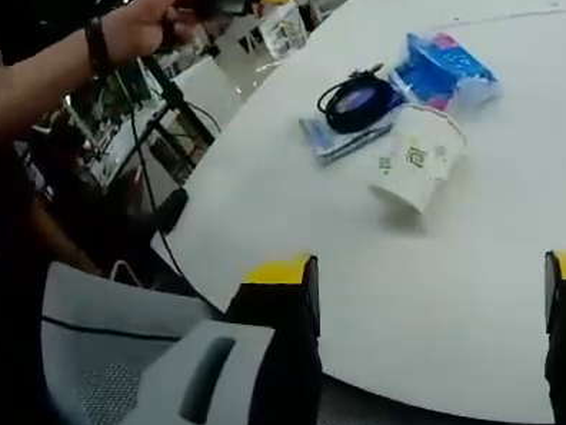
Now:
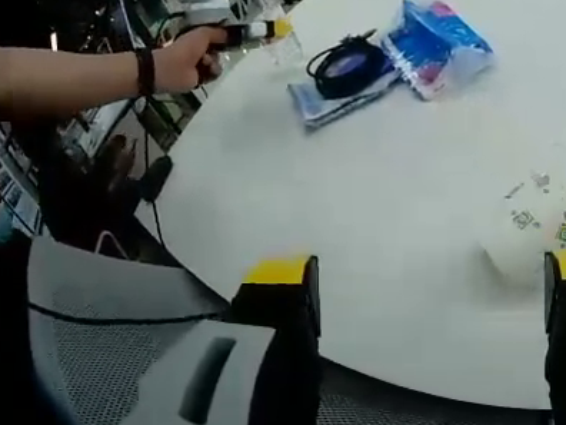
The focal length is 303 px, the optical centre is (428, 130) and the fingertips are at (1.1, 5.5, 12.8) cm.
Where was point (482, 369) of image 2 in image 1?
[487, 384]
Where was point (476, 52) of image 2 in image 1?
[481, 82]
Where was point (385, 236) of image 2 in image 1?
[396, 263]
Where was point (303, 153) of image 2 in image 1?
[317, 186]
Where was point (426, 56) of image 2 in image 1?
[432, 89]
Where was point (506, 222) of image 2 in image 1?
[512, 245]
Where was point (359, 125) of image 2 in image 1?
[371, 158]
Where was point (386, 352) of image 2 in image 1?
[394, 372]
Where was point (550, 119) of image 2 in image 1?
[556, 142]
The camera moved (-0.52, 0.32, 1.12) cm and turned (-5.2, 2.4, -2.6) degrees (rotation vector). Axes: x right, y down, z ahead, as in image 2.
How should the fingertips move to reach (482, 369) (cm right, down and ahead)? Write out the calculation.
Match in image 1: (487, 384)
Lens distortion: too large to triangulate
Estimated depth ≈ 14.4 cm
Right of the camera ≈ 3.4 cm
Down from the camera ≈ 15.1 cm
Offset = (right, down, depth) − fingertips = (3.4, 15.1, 14.4) − (1.1, 5.5, 12.8) = (2.3, 9.6, 1.6) cm
Would the fingertips close on that exact spot? no
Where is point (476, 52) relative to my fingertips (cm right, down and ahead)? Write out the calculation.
Match in image 1: (481, 82)
Lens distortion: small
With the camera's turn undone = (481, 82) rotated by (5.2, -2.4, 2.6) degrees = (472, 56)
Disparity in x = 472 − 476 = -4 px, too small to triangulate
Estimated depth ≈ 32.2 cm
Right of the camera ≈ 5.3 cm
Down from the camera ≈ -8.6 cm
Offset = (right, down, depth) − fingertips = (5.3, -8.6, 32.2) − (1.1, 5.5, 12.8) = (4.2, -14.1, 19.4) cm
Would the fingertips close on that exact spot? no
